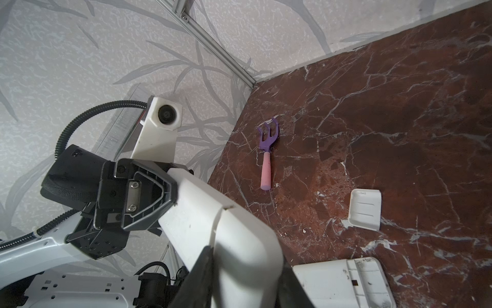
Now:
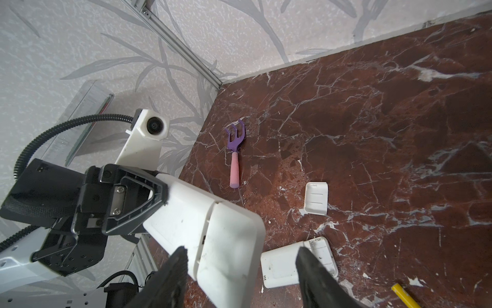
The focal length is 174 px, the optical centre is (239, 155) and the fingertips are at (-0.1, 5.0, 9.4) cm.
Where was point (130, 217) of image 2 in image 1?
[143, 215]
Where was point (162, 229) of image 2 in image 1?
[173, 232]
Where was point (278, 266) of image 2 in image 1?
[313, 284]
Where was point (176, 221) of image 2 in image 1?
[185, 226]
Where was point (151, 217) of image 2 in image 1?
[163, 217]
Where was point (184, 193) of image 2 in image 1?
[193, 194]
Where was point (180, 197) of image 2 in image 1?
[188, 198]
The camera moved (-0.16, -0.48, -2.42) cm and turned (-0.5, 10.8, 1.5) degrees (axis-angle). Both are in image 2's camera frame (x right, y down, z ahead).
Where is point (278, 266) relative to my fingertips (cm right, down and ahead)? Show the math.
Same point in image 1: (313, 284)
Lens distortion: small
With the camera's turn undone = (313, 284) rotated by (0.5, -10.8, -1.5) degrees = (279, 273)
Disparity in y = 273 - 266 = 7 px, too small to triangulate
Depth ≈ 30.5 cm
Right of the camera ≈ 6.9 cm
Down from the camera ≈ 18.3 cm
Offset = (right, down, depth) - fingertips = (6.9, 18.3, 30.5) - (-0.1, 5.0, 9.4) = (7.0, 13.3, 21.1) cm
Would the fingertips close on that exact spot? no
